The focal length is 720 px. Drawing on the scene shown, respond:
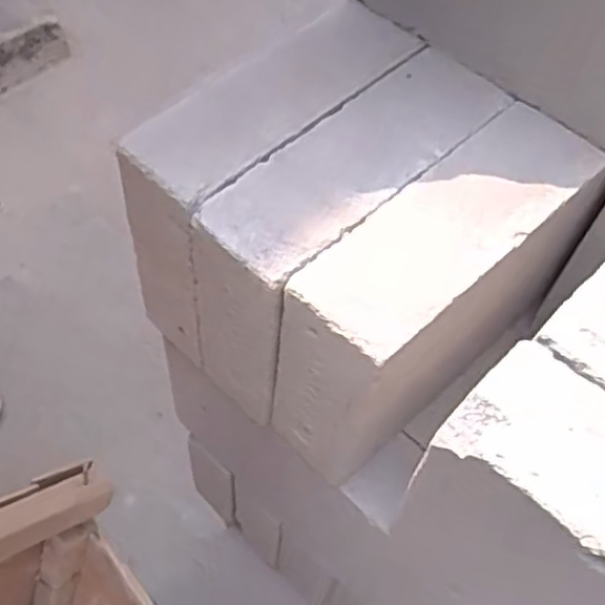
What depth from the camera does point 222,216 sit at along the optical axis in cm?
43.5

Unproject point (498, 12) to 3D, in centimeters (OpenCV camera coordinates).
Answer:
(12.2, -18.2, 49.4)

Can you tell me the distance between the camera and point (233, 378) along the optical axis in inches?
21.86

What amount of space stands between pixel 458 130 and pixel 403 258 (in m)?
0.115

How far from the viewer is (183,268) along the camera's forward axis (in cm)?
49.2

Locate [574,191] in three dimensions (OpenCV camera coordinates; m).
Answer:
(0.163, -0.065, 0.465)

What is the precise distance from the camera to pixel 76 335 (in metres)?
1.360

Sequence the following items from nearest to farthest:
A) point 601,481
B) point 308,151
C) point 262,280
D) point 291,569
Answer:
point 601,481, point 262,280, point 308,151, point 291,569

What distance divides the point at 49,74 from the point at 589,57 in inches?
55.08

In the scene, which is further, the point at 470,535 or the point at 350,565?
the point at 350,565

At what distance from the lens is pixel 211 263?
45.3cm

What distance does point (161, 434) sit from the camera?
4.116 feet

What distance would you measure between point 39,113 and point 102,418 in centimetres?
73.0

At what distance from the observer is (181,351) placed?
1.974ft

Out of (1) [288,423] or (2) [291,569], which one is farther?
(2) [291,569]

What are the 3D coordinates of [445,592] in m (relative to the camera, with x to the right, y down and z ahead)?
(0.103, 0.210, 0.514)

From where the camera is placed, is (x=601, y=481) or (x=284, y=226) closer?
(x=601, y=481)

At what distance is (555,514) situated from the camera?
1.147 feet

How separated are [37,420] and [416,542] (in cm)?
94.6

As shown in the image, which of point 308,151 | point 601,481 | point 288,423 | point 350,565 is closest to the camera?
point 601,481

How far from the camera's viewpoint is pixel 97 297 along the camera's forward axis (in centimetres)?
141.4

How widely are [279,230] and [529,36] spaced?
203mm

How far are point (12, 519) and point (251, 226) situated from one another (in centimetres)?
31.4
